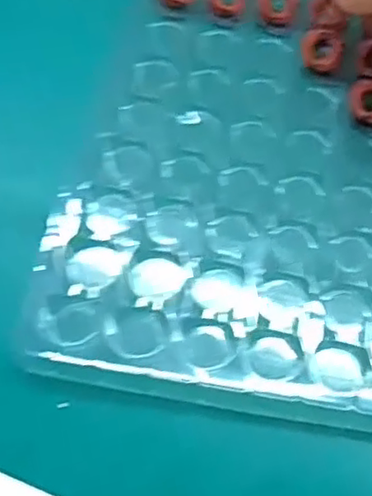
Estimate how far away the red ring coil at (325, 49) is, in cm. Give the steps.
Endpoints: (322, 27), (322, 76)
Actual size ≈ 3.1 cm
Size in the image = 76 − 27 = 49 px
Focal length ≈ 650 px
Depth = focal length × actual size ÷ size in the image = 650 × 3.1 ÷ 49 = 41.1 cm
